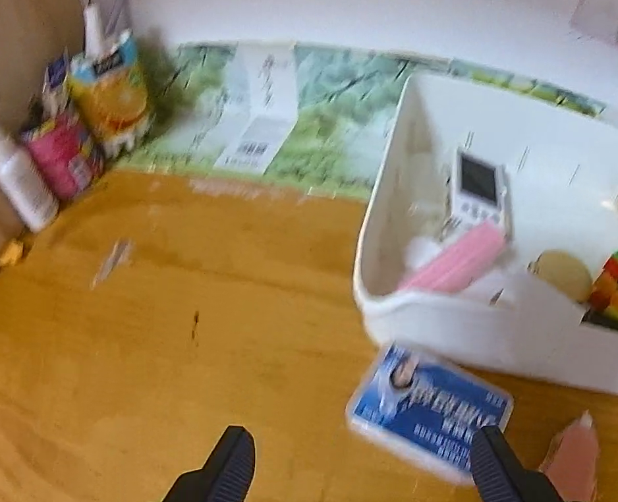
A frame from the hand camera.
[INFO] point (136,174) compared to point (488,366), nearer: point (488,366)
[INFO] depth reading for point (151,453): 23.6 centimetres
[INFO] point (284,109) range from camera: 44.3 centimetres
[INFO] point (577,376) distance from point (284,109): 39.1 centimetres
